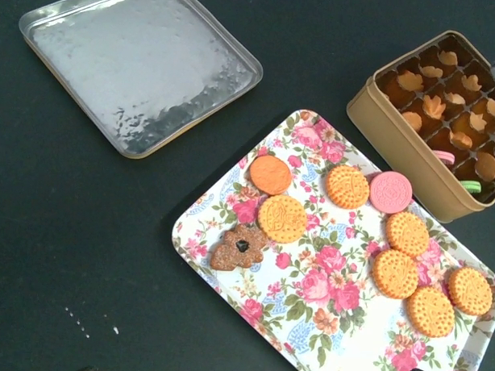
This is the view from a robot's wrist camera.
- distance between the orange swirl cookie @ (347, 181) and the floral tray @ (306, 297): 12.6 centimetres
- the cookie tin @ (144, 59) depth from viewpoint: 36.6 centimetres
- estimated 3D distance, the cookie tin @ (144, 59) to the pink cookie @ (389, 186): 29.1 centimetres
- breadth of the pink cookie @ (389, 186): 4.4 centimetres
